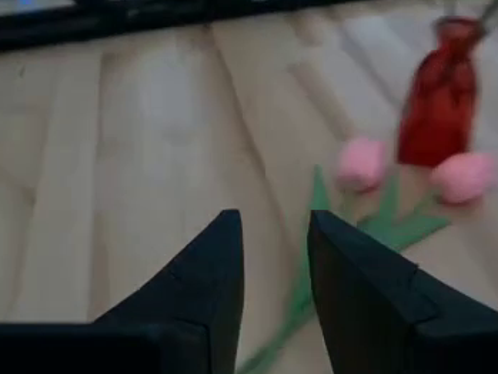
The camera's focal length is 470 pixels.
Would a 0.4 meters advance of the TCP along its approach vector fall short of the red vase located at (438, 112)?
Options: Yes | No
No
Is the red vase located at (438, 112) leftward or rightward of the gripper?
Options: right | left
right
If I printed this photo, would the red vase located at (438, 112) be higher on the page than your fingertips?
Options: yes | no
yes
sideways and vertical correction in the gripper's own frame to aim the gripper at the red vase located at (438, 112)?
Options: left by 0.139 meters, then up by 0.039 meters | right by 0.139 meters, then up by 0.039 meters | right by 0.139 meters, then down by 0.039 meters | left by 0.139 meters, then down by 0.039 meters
right by 0.139 meters, then down by 0.039 meters
